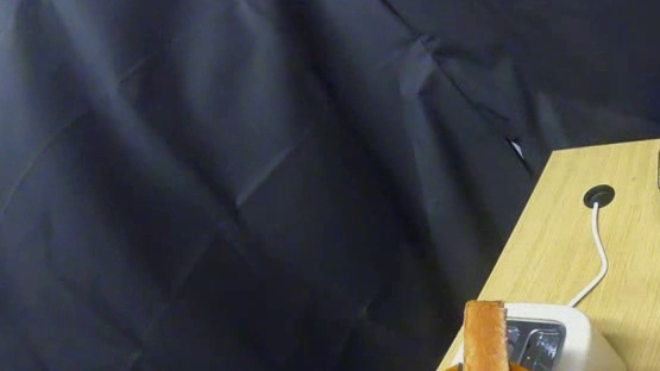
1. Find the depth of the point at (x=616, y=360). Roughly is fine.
About 0.25 metres
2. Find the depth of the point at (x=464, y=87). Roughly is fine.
About 0.91 metres
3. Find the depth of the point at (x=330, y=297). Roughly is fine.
About 0.82 metres
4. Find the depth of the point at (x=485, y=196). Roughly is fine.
About 0.96 metres
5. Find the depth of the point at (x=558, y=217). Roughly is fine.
About 0.56 metres
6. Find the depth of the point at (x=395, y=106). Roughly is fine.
About 0.92 metres
